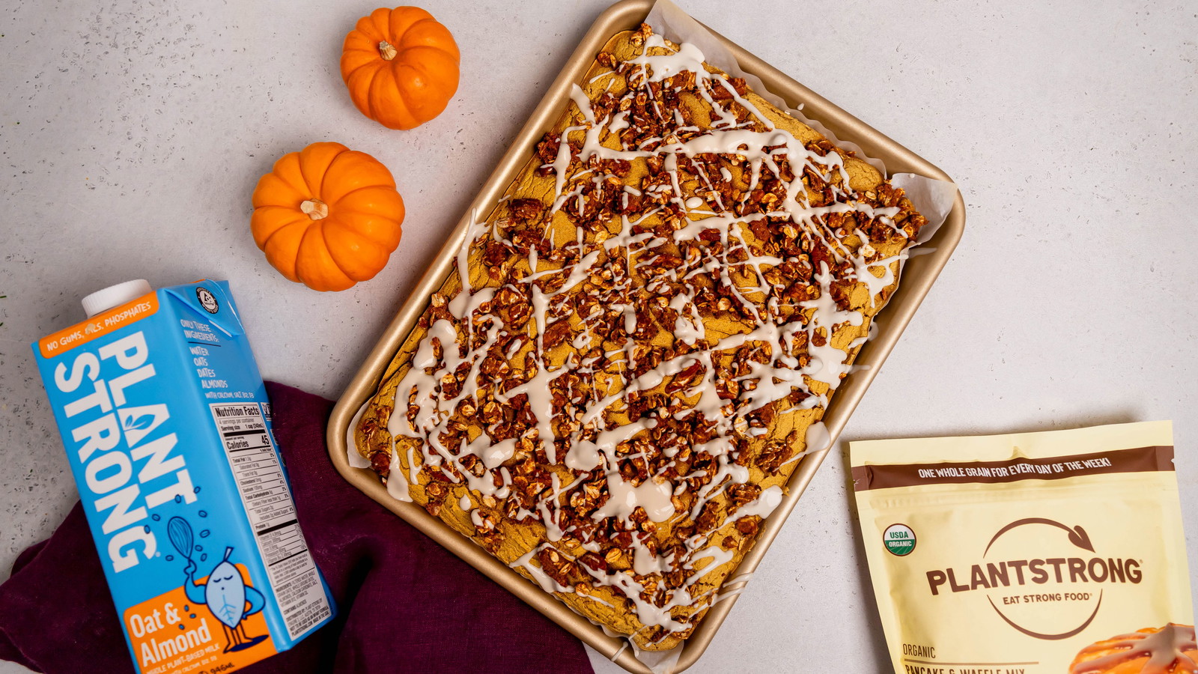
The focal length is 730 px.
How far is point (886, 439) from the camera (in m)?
0.48
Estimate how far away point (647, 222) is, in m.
0.42
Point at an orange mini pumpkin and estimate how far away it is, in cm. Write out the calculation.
Location: (327, 216)
Edge pixels: (254, 211), (403, 221)
Span in the image = √((403 - 254)² + (221 - 211)²) = 149 px
Real span ≈ 8.8 cm
Depth = focal length × real span / span in the image = 730 × 8.8 / 149 = 43.1 cm
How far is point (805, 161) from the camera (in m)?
0.41
